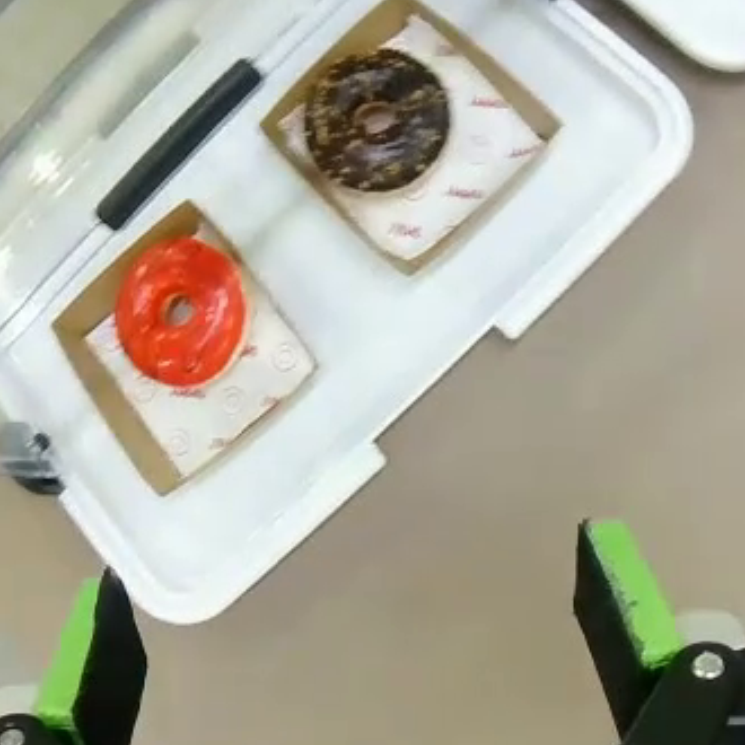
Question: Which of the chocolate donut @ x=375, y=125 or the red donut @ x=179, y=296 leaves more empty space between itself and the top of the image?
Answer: the red donut

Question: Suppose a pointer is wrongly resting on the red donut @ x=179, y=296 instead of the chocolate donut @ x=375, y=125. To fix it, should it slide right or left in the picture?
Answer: right

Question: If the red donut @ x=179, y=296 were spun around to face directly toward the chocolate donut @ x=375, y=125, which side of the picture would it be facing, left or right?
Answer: right

